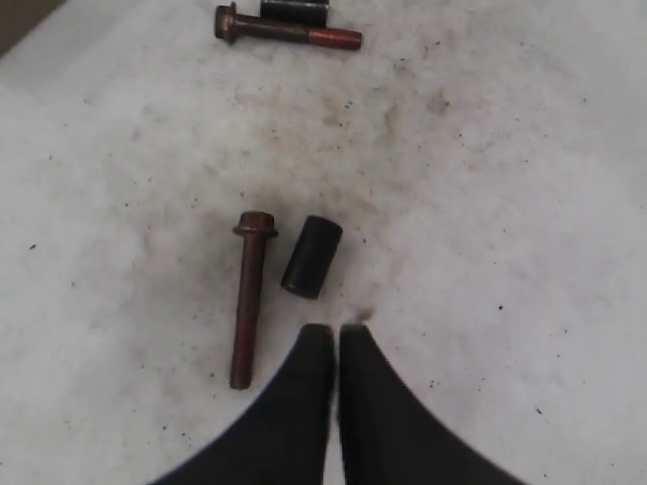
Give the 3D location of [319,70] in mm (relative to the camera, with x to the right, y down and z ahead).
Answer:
(-2, -77, 256)

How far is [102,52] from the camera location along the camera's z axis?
0.816ft

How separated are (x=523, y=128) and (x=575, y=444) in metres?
0.150

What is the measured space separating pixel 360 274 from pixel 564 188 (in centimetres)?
11.3

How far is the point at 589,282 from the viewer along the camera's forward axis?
9.44 inches

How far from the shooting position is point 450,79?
26.1 centimetres

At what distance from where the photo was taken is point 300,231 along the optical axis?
0.765ft

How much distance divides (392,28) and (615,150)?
13.1cm

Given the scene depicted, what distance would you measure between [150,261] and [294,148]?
0.085 meters

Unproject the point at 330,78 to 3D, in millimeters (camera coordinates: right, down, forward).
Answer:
(3, -73, 255)

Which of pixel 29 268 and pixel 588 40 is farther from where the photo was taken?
pixel 588 40

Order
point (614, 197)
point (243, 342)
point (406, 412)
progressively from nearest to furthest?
point (406, 412) → point (243, 342) → point (614, 197)

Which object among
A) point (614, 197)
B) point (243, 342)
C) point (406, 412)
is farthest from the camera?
point (614, 197)

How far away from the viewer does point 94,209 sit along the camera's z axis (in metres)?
0.228

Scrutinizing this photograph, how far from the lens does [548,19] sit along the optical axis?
0.903ft

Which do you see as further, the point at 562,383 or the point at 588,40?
the point at 588,40

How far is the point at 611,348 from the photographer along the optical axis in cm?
23.3

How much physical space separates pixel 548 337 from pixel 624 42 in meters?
0.169

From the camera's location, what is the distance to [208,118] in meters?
0.244

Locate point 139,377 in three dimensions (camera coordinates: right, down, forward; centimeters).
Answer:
(-7.8, 6.6, 21.2)

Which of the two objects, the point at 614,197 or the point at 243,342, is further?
the point at 614,197

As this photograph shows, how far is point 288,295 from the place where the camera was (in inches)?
8.89

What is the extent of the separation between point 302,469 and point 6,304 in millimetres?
201
